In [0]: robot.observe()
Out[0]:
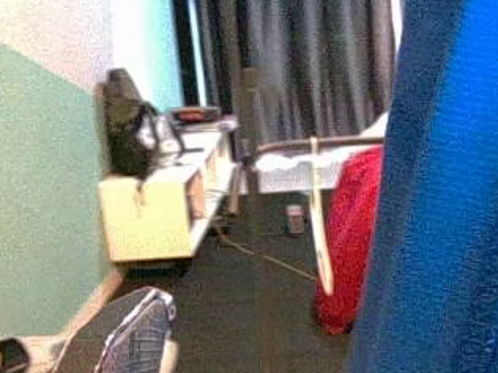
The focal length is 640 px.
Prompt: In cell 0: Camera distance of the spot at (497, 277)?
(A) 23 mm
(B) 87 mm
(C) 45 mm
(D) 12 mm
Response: B

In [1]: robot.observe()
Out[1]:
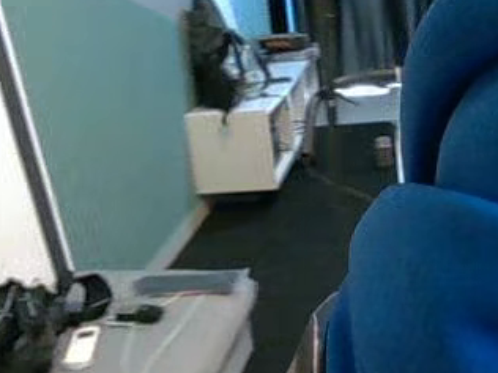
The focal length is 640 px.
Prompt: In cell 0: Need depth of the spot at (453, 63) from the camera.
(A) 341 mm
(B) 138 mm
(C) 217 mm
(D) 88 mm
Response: D

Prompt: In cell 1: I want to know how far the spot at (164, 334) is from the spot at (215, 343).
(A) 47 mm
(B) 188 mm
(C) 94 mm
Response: C

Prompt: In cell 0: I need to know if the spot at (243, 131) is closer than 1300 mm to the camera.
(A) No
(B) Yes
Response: B

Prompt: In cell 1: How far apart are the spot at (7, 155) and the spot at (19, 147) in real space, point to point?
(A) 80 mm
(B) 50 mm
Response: B

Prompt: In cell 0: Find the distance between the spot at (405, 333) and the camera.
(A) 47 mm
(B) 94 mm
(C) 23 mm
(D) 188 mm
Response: B

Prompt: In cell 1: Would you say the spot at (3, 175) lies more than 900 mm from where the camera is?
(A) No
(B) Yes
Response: B

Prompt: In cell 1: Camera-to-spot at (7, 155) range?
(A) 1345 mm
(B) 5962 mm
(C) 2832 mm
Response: A

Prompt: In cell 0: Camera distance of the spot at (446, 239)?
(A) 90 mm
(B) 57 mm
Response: A

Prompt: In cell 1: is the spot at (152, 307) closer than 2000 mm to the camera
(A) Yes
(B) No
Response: A

